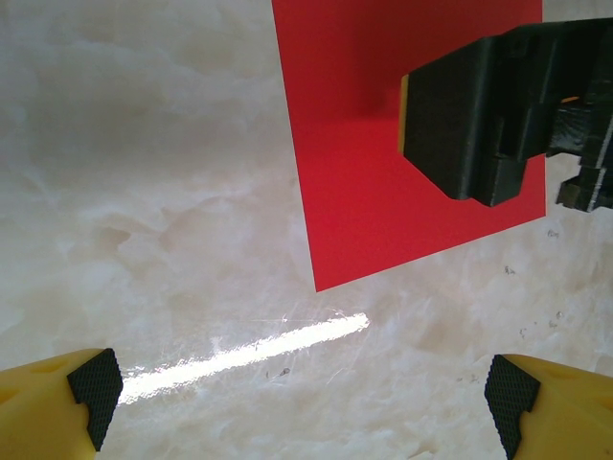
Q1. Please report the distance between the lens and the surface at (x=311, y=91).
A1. I'd say 18.9 centimetres.

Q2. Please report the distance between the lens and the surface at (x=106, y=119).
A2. I'd say 15.2 centimetres.

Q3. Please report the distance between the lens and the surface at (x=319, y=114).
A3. I'd say 19.2 centimetres.

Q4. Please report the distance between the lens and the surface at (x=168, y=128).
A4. I'd say 16.2 centimetres.

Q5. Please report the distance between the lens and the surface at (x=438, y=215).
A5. I'd say 23.5 centimetres.

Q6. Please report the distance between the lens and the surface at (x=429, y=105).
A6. I'd say 15.2 centimetres.

